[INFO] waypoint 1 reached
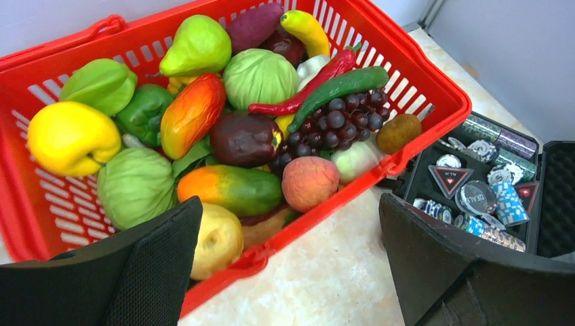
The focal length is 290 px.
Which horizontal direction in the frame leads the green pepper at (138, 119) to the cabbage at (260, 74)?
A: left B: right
B: right

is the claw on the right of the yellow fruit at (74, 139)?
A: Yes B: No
A: Yes

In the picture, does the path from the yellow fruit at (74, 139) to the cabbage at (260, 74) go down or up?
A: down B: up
B: up

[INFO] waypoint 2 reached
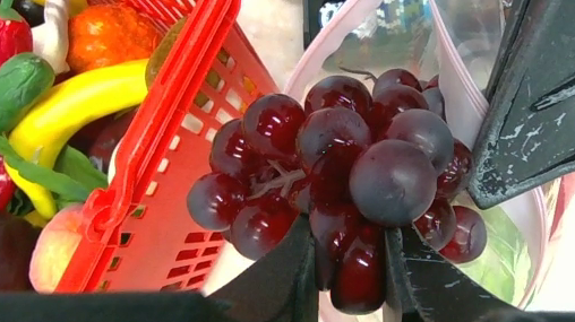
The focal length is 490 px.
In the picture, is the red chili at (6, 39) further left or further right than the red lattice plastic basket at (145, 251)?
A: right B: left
B: left

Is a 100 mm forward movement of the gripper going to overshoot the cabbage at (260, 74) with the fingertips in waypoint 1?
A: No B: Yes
A: No

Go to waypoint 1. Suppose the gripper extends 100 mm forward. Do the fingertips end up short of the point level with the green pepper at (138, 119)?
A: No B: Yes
B: Yes

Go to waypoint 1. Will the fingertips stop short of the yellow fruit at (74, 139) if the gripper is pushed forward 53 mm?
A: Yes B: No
A: Yes

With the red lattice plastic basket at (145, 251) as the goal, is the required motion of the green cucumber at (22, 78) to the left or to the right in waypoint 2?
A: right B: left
A: right

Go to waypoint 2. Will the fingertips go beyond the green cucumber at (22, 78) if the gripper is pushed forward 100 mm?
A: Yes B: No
B: No

